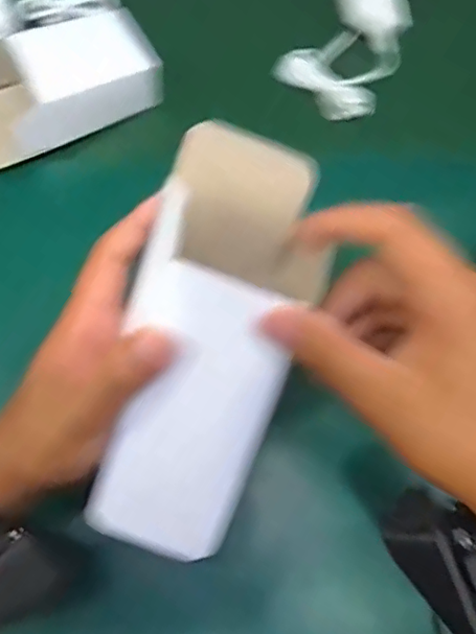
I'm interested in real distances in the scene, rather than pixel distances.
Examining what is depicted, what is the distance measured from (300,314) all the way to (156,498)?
0.118 m

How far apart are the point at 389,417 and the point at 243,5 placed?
1.886 feet

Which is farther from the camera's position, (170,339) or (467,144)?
(467,144)

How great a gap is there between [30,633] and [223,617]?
0.371 ft

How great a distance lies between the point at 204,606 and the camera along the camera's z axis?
343mm

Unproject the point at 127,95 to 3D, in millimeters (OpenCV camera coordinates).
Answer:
(-84, -169, 447)

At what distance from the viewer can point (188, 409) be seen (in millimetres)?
275

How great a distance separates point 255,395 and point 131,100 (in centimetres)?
28.6

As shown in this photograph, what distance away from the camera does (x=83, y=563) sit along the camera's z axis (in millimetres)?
362

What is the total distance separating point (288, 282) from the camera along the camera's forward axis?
0.291m

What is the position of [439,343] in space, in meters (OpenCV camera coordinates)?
(0.081, 0.010, 0.236)

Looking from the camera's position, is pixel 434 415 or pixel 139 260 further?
pixel 139 260

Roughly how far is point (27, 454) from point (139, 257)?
0.107m

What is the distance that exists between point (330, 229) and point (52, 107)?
0.878 ft

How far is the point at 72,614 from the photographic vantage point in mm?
353

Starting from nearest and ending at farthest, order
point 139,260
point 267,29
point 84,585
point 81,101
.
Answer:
point 139,260 < point 84,585 < point 81,101 < point 267,29

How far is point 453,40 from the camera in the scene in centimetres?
52.5

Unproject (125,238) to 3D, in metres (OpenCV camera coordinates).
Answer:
(-0.056, -0.039, 0.291)

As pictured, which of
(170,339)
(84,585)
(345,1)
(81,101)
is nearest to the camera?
(170,339)

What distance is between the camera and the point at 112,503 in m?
0.290

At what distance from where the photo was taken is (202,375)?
270mm

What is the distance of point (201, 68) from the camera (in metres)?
0.663

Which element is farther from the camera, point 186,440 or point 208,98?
point 208,98
